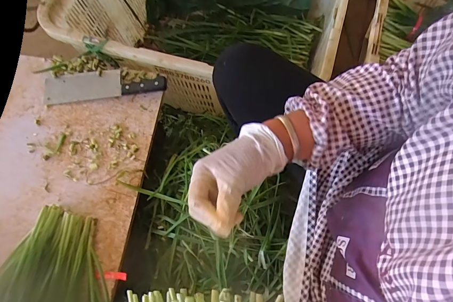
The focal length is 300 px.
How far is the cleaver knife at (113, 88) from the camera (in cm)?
64.6
